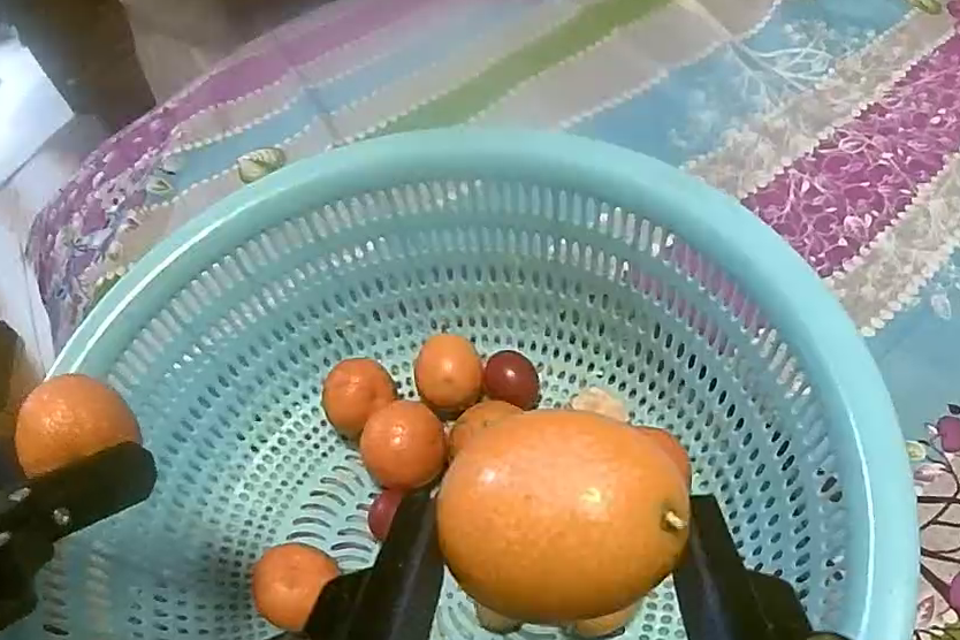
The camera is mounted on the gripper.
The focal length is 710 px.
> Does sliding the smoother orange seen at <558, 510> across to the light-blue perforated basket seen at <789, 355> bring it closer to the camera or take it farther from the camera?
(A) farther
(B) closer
A
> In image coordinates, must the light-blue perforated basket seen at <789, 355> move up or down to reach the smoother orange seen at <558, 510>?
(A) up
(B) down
B
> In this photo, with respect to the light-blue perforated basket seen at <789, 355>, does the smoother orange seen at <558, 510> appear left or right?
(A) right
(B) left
B
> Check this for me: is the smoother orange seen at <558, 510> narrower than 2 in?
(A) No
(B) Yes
B
